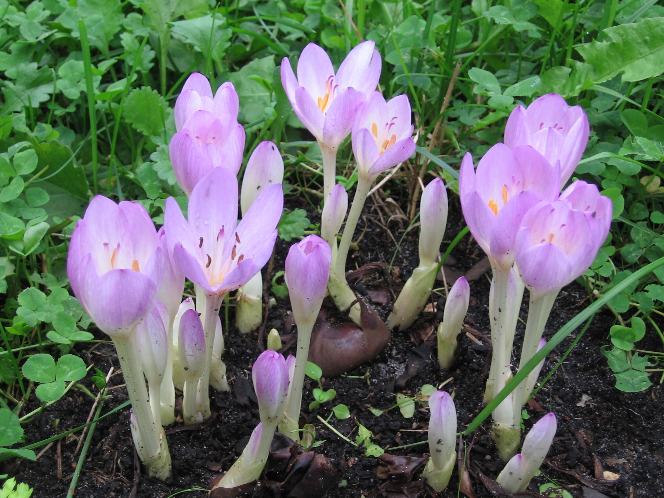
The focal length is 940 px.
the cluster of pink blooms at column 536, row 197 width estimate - 7.1 centimeters.
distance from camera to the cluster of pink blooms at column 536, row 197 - 44.0 centimeters.
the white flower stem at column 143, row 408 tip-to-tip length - 7.3 centimeters.
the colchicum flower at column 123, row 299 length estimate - 12.8 centimeters.
